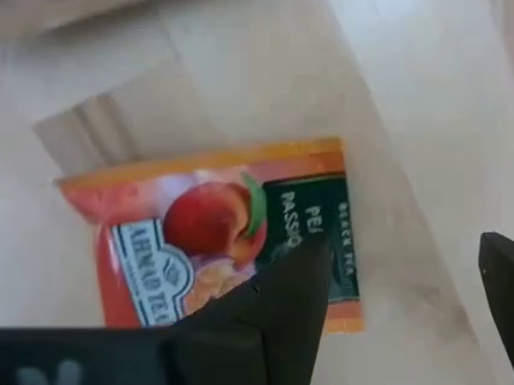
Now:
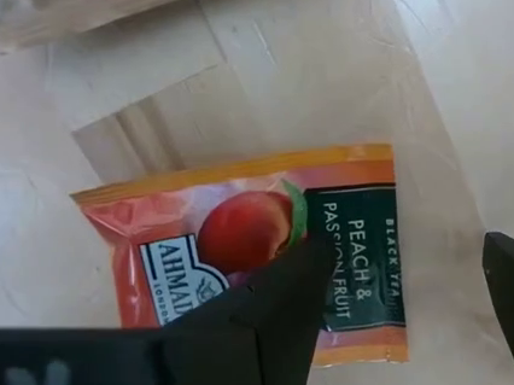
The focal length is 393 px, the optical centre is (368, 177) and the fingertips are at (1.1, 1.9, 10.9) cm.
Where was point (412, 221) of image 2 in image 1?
[360, 204]
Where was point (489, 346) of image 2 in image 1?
[431, 316]
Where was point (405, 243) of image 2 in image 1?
[356, 225]
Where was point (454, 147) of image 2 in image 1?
[392, 142]
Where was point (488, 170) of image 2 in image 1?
[423, 162]
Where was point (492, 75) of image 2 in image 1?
[422, 78]
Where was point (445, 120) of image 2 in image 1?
[384, 116]
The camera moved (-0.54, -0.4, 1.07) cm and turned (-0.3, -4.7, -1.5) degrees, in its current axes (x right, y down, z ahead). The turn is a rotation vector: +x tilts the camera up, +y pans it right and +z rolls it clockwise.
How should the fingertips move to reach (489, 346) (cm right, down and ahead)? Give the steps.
Same point in image 1: (431, 316)
Lens distortion: small
Without the rotation = (431, 316) rotated by (0.3, 4.7, 1.5) degrees = (461, 318)
Parallax in x = 461 - 489 = -28 px
Pixels from centre = 461 - 368 = 93 px
Depth = (focal length · move right - pixels from centre · move ahead) / parallax = (393 · (-0.54) - 93 · 1.07) / (-28) = (-212.22 - 99.51) / (-28) = -311.73 / (-28) = 11.1 cm
Right of the camera = (x - centre x) · depth / focal length = (489 - 368) · 11.1 / 393 = 3.4 cm
Down from the camera = (y - centre y) · depth / focal length = (346 - 177) · 11.1 / 393 = 4.8 cm
Offset = (right, down, depth) - fingertips = (3.4, 4.8, 11.1) - (1.1, 1.9, 10.9) = (2.3, 2.9, 0.2) cm
Between the fingers? no
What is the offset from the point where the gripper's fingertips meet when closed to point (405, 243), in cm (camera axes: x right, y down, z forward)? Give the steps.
Same point in image 1: (356, 225)
Lens distortion: small
Without the rotation = (356, 225) rotated by (0.3, 4.7, 1.5) degrees = (387, 223)
Parallax in y = 223 - 243 = -20 px
Pixels from centre = 223 - 177 = 46 px
Depth = (focal length · move down - pixels from centre · move ahead) / parallax = (393 · (-0.4) - 46 · 1.07) / (-20) = (-157.2 - 49.22) / (-20) = -206.42 / (-20) = 10.3 cm
Right of the camera = (x - centre x) · depth / focal length = (405 - 368) · 10.3 / 393 = 1.0 cm
Down from the camera = (y - centre y) · depth / focal length = (243 - 177) · 10.3 / 393 = 1.7 cm
Offset = (right, down, depth) - fingertips = (1.0, 1.7, 10.3) - (1.1, 1.9, 10.9) = (-0.1, -0.2, -0.6) cm
Between the fingers? yes
